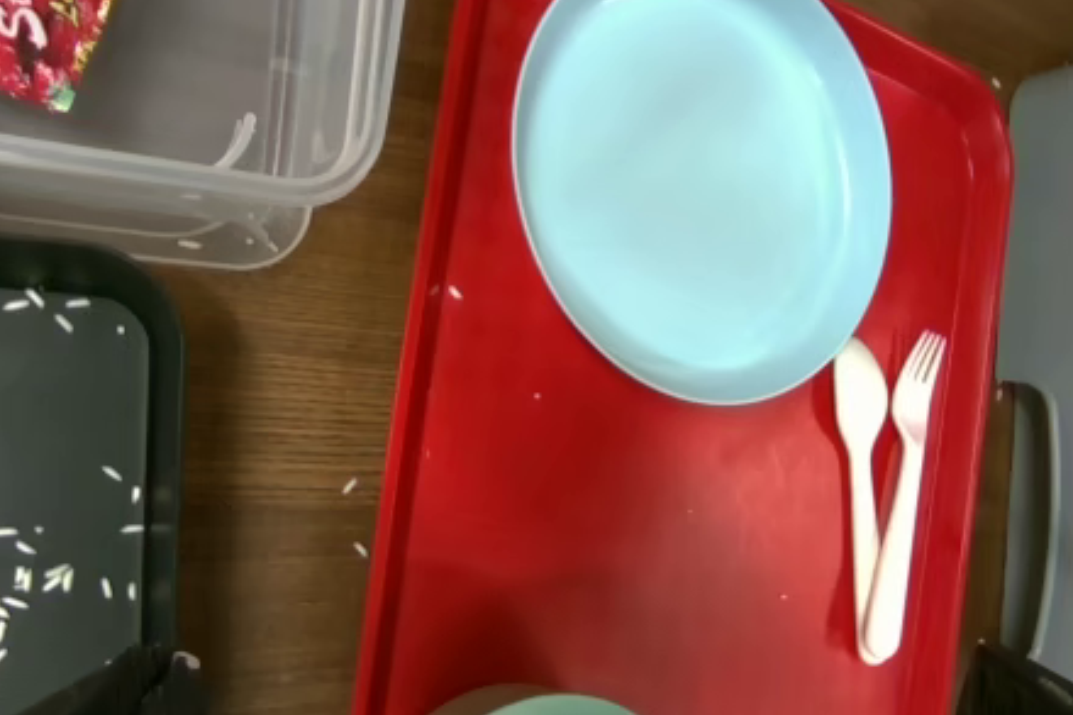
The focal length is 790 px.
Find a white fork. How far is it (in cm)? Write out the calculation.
Location: (918, 377)
Opposite edges: (876, 657), (925, 333)
Apparent size = √((925 - 876)² + (657 - 333)²) = 328 px
Real size ≈ 15.9 cm
Depth = focal length × real size / apparent size = 790 × 15.9 / 328 = 38.3 cm
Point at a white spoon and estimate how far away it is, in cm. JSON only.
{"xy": [859, 377], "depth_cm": 36.9}
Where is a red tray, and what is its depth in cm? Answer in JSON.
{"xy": [615, 564], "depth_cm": 32.1}
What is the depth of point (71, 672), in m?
0.23
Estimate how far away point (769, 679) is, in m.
0.36
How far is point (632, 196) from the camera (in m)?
0.32
